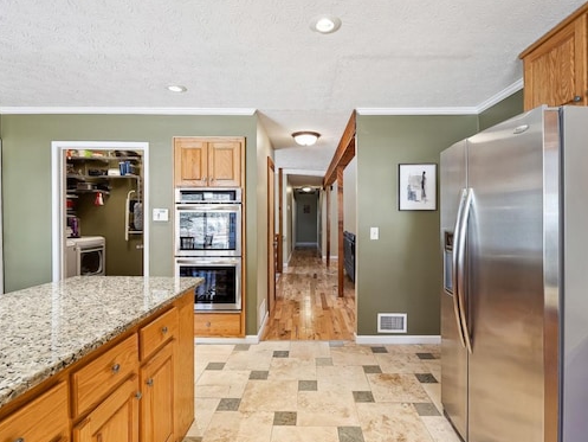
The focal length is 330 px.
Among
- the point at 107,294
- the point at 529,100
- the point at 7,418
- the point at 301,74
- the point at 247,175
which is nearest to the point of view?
the point at 7,418

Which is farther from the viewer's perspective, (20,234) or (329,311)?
(329,311)

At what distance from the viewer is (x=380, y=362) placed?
291 centimetres

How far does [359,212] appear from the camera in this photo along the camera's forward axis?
333 cm

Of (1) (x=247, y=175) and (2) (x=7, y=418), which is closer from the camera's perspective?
(2) (x=7, y=418)

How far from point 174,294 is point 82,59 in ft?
5.99

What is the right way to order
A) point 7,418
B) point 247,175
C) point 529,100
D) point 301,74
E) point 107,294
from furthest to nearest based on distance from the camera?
point 247,175 → point 301,74 → point 529,100 → point 107,294 → point 7,418

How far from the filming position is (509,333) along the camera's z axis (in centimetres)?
139

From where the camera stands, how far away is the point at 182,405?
6.02 feet

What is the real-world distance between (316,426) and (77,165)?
5423 mm

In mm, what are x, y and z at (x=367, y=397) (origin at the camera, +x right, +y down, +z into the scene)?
(526, 1253, 2338)

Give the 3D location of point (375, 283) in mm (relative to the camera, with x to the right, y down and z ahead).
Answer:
(831, 634, 3314)

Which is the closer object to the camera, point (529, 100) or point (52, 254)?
point (529, 100)

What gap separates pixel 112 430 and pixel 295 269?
6915mm

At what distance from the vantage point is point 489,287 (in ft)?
4.91

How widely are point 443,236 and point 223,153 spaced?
2243 mm

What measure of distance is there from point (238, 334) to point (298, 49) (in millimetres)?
2616

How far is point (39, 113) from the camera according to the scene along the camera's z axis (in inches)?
135

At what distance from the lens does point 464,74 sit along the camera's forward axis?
2438mm

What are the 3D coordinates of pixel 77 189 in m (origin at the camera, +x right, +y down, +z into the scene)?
(-3.22, -0.48, 5.06)

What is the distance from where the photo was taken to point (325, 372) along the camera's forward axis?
2.72 metres

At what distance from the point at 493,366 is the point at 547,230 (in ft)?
2.27

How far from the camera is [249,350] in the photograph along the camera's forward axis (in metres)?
3.20
